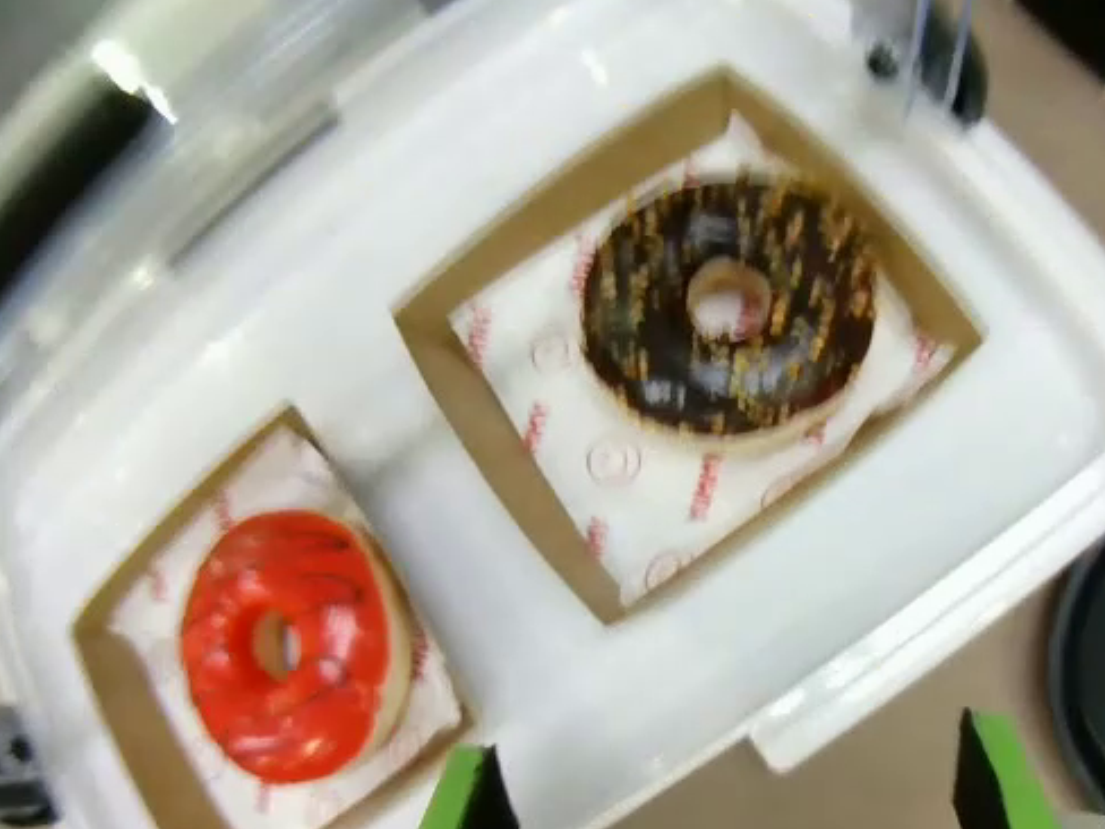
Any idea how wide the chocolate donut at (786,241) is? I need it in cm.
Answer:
8.8cm
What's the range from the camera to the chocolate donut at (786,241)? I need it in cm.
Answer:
23.8cm
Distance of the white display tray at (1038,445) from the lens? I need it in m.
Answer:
0.244m
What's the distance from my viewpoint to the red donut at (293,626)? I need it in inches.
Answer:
9.5in
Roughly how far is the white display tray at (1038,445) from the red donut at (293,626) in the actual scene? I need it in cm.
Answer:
24.5cm
